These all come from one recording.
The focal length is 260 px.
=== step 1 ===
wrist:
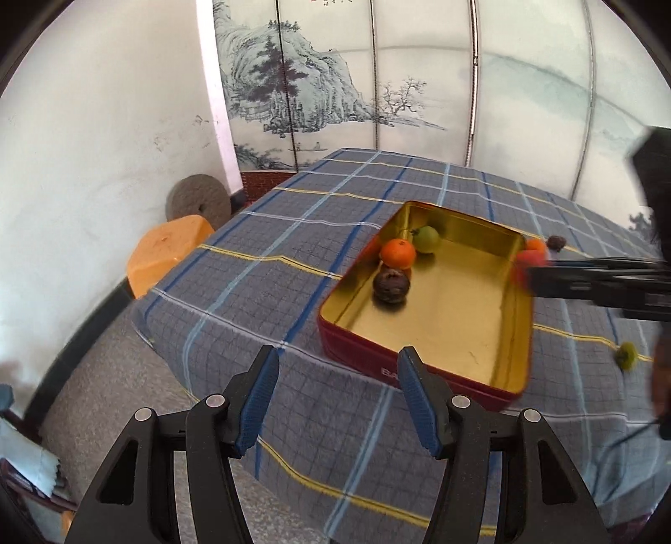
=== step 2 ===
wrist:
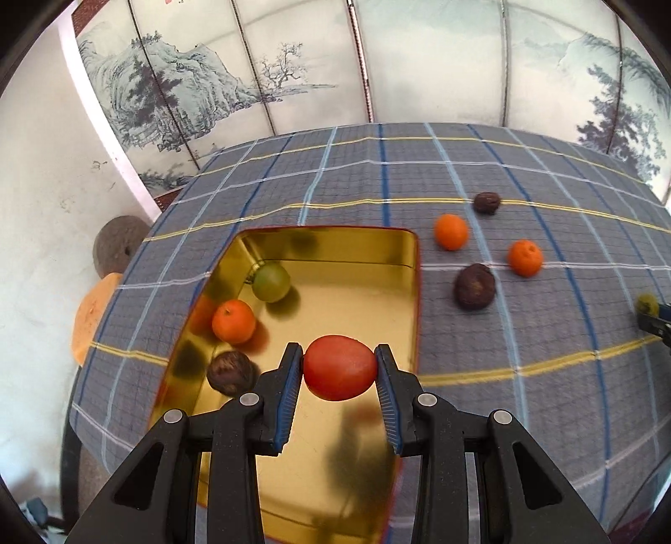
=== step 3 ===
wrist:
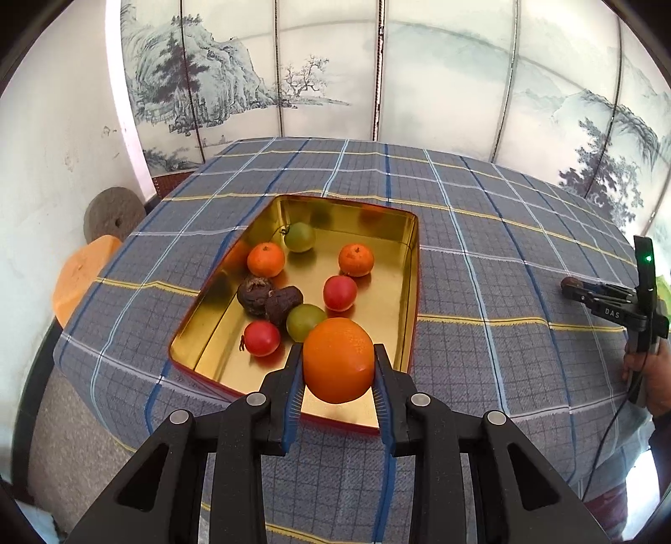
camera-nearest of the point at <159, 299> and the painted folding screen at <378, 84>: the point at <159, 299>
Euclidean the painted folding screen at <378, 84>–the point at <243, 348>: 949 millimeters
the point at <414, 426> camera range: 67 millimeters
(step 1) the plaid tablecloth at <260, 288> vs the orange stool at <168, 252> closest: the plaid tablecloth
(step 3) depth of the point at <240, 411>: 68 millimeters
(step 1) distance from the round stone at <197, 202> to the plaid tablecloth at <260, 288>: 1431 millimeters
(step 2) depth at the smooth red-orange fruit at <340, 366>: 99 millimeters
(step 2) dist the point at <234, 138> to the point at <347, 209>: 1072 millimeters
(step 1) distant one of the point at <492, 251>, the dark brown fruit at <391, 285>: the point at <492, 251>
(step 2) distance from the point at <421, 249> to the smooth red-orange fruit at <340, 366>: 187 millimeters
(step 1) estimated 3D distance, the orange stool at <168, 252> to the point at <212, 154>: 1145 millimeters
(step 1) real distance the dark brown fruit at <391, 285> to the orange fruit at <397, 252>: 48 millimeters
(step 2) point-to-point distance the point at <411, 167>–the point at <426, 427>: 374 millimeters
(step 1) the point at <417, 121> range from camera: 913 millimeters
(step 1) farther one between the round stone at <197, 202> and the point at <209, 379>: the round stone at <197, 202>
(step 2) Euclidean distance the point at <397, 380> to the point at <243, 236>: 210 millimeters
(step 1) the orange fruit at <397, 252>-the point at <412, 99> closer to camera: the orange fruit at <397, 252>
